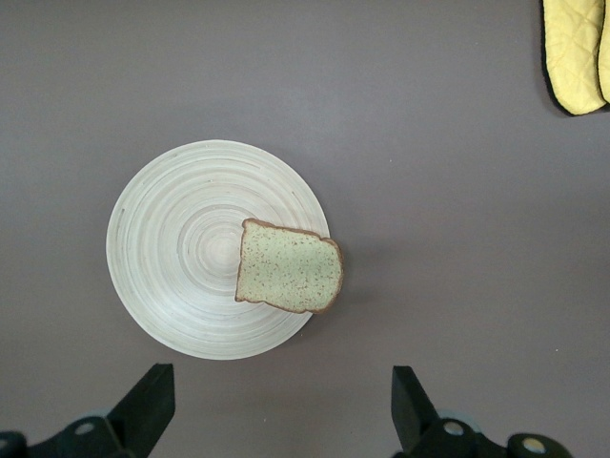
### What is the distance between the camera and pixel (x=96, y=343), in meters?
It's about 0.548 m away.

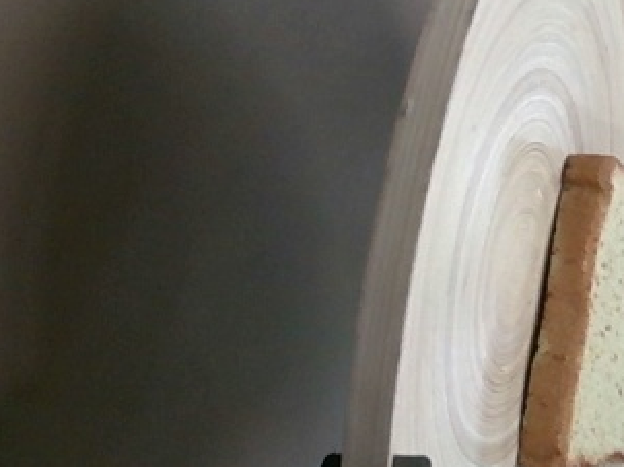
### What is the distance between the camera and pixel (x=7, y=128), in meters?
It's about 0.191 m away.

